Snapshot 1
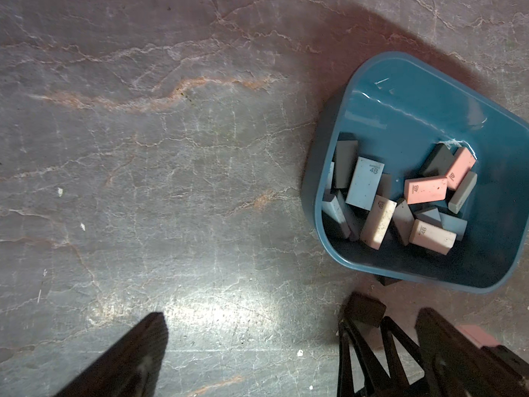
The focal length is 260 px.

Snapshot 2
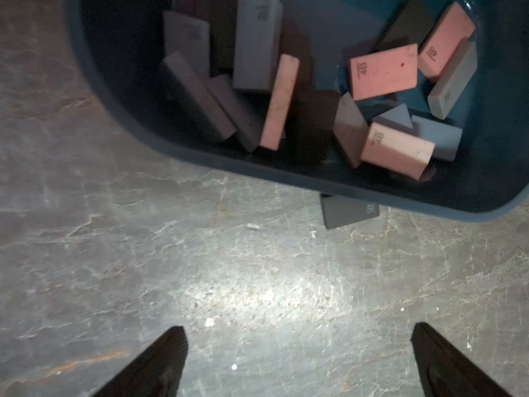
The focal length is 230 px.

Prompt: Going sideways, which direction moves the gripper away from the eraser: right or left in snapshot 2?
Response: left

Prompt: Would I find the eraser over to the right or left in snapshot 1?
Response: right

